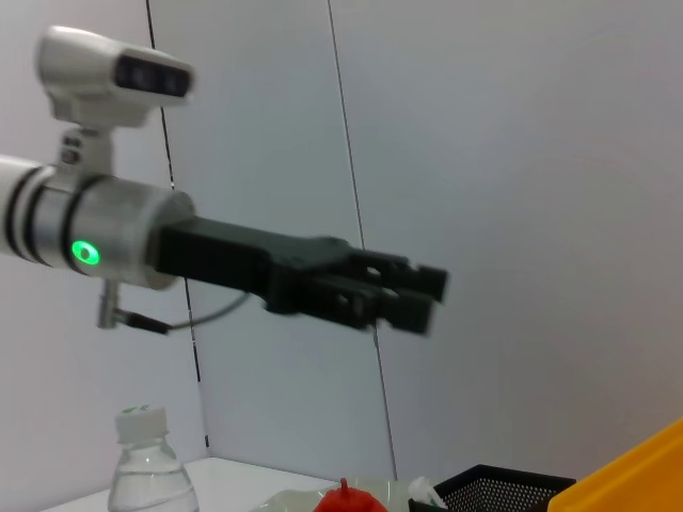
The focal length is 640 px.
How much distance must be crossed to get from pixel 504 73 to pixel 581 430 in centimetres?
32.0

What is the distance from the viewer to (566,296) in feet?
1.83

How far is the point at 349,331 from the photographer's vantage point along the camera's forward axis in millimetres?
760

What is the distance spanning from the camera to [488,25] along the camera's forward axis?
0.59 metres

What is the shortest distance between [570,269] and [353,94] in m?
0.31

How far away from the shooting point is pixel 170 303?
1004mm

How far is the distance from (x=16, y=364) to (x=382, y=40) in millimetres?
622

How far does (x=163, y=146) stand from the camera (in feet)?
3.37

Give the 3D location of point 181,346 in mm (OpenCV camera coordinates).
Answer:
(-259, 138, 1010)

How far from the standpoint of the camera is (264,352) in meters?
0.89

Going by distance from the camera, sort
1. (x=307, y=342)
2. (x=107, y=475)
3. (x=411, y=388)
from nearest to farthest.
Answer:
(x=411, y=388), (x=307, y=342), (x=107, y=475)

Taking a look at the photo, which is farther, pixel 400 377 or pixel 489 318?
pixel 400 377

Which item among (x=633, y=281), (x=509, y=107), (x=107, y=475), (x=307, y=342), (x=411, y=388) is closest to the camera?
(x=633, y=281)

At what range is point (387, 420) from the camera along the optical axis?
72.6cm

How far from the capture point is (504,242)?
1.951 feet

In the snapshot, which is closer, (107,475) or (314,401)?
(314,401)

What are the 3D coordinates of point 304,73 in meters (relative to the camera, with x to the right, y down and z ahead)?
(-0.052, -0.221, 0.776)

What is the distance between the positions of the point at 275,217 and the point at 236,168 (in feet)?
0.35

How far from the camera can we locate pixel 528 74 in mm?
563

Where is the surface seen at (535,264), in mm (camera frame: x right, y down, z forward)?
(165, 6, 574)

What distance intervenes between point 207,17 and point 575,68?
1.878 feet

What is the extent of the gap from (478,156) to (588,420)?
0.831ft
